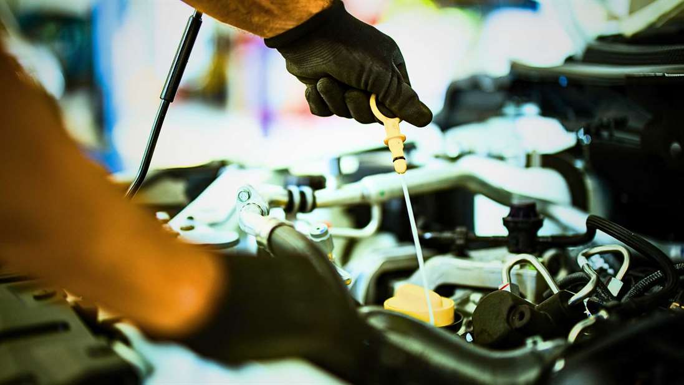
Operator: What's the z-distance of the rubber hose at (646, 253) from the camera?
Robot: In this image, the depth of the rubber hose at (646, 253) is roughly 0.797 meters.
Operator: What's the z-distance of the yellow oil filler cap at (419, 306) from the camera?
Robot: In this image, the depth of the yellow oil filler cap at (419, 306) is roughly 0.785 meters.
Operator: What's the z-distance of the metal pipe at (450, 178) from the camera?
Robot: In this image, the depth of the metal pipe at (450, 178) is roughly 1.251 meters.
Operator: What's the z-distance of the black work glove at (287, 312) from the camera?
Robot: In this image, the depth of the black work glove at (287, 312) is roughly 0.620 meters.
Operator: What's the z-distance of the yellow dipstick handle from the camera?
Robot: In this image, the depth of the yellow dipstick handle is roughly 0.844 meters.
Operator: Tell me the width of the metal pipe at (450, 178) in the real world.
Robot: The estimated width of the metal pipe at (450, 178) is 0.040 meters.
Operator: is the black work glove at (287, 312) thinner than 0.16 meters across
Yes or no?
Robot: Yes
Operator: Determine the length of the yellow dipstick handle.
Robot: Along its longest axis, the yellow dipstick handle measures 0.092 meters.
